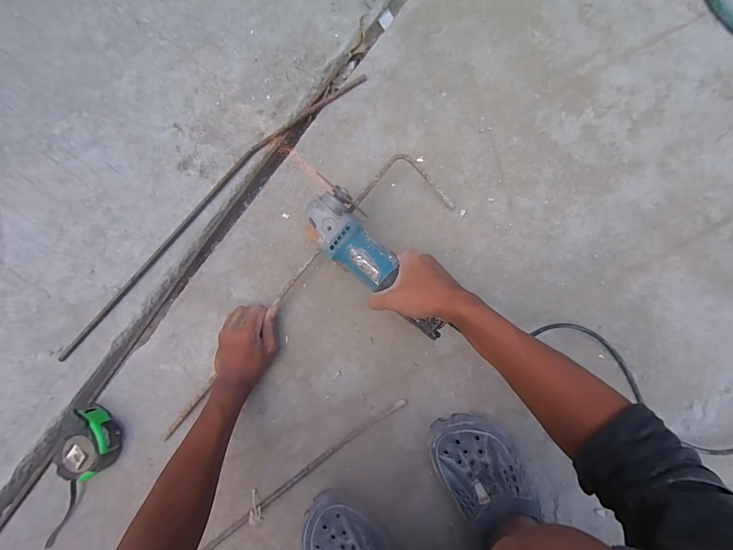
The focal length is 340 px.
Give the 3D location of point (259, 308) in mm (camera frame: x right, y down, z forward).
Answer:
(-161, 51, 513)

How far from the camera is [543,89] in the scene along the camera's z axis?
565mm

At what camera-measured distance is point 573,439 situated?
0.322 meters

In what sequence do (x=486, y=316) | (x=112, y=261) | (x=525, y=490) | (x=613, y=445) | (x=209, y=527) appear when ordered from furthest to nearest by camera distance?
(x=112, y=261)
(x=209, y=527)
(x=525, y=490)
(x=486, y=316)
(x=613, y=445)

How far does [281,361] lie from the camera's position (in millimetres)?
541

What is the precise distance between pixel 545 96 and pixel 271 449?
713 millimetres

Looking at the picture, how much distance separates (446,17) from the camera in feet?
1.973

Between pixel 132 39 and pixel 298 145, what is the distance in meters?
0.369

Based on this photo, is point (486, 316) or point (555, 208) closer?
point (486, 316)

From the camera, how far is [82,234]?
58.6cm

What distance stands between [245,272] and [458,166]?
0.392 m

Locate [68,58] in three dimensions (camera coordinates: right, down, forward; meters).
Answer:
(-0.538, -0.389, 0.615)

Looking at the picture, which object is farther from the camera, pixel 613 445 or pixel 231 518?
pixel 231 518

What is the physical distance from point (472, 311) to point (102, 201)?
635mm

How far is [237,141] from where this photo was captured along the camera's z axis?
59.7cm

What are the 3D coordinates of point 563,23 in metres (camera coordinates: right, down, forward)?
(0.333, -0.426, 0.578)

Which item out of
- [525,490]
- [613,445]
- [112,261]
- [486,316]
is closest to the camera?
[613,445]

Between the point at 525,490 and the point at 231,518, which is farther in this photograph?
the point at 231,518

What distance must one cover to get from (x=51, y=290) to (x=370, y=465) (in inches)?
23.40

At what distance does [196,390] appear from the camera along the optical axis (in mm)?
542

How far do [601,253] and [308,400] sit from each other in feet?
1.648

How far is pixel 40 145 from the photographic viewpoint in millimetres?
601

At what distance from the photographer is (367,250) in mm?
442
